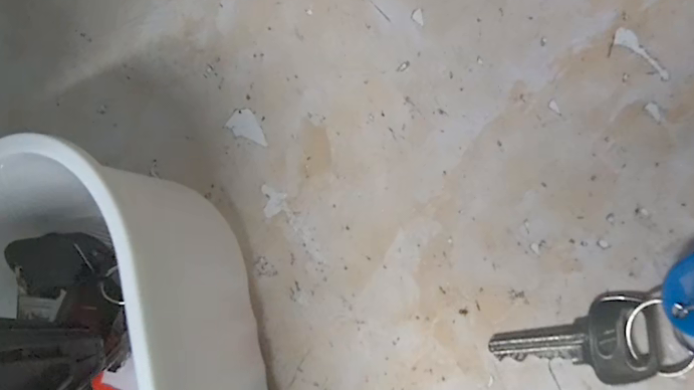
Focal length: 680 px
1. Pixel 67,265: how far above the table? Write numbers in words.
Nineteen millimetres
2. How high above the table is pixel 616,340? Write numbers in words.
Zero millimetres
